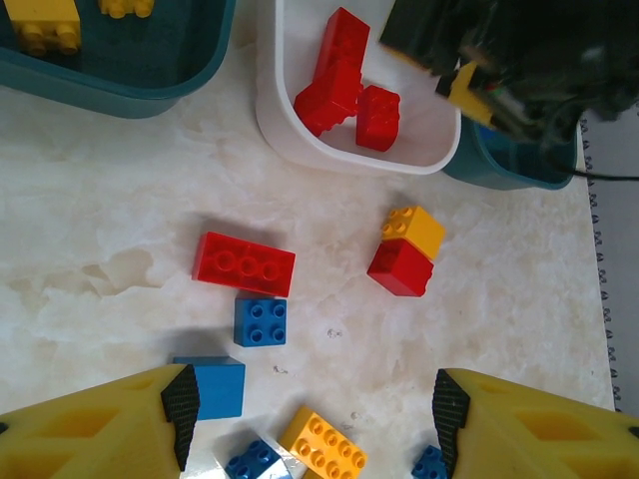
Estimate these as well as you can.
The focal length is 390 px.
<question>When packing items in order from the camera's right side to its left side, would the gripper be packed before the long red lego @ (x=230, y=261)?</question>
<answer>Yes.</answer>
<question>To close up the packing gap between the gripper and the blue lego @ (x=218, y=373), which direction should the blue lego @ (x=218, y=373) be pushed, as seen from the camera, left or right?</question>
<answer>Right.</answer>
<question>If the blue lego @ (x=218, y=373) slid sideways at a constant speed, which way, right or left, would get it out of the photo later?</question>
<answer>Right.</answer>
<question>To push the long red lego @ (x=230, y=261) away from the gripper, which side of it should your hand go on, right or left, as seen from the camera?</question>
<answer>Right.</answer>
